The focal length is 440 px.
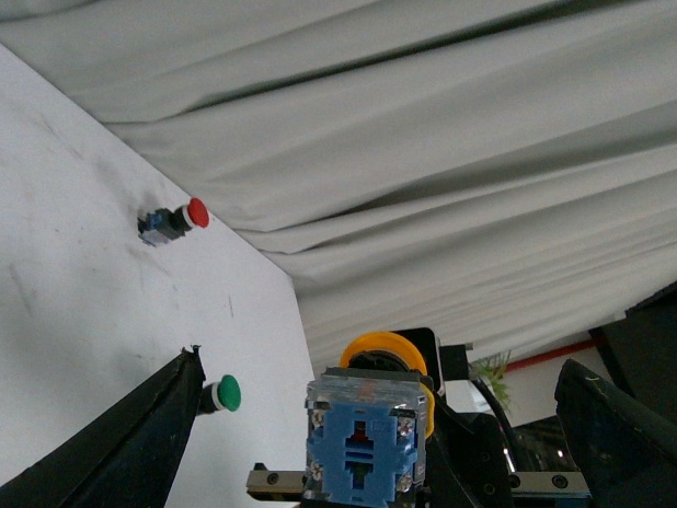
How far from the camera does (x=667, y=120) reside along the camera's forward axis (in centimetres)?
72.4

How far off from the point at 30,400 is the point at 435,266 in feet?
2.860

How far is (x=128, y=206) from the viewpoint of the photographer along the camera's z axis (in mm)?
504

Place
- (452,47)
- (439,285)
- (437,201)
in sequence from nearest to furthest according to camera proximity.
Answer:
(452,47)
(437,201)
(439,285)

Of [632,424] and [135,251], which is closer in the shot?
[632,424]

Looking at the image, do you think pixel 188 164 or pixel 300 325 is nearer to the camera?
pixel 188 164

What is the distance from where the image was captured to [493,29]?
46.6 centimetres

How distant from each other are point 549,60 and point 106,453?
621 millimetres

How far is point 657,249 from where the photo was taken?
1351 mm

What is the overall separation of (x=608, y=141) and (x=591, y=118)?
0.124m

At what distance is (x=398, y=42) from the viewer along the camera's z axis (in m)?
0.441

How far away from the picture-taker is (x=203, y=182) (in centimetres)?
62.9

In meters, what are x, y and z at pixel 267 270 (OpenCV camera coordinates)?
(-0.146, 0.035, 0.900)

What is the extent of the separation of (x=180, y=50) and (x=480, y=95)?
1.223ft

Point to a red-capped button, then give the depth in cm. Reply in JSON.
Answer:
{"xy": [178, 219], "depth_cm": 50.3}

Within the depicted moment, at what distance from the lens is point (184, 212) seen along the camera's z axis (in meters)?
0.500

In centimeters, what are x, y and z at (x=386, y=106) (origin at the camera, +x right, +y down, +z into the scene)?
(5.9, -18.3, 54.6)

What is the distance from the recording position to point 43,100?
419mm
